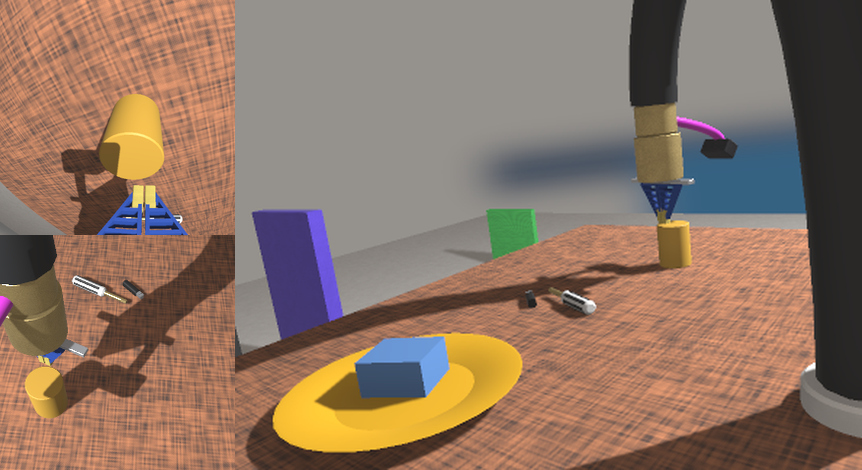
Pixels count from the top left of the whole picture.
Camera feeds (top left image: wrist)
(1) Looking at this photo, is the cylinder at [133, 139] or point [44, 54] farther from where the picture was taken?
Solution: point [44, 54]
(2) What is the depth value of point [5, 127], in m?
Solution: 0.218m
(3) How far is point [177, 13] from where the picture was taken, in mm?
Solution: 120mm
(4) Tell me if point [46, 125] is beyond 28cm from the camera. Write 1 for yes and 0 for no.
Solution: 0
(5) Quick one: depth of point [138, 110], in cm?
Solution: 13.6cm
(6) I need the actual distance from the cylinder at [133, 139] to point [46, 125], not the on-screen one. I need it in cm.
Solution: 13.3cm
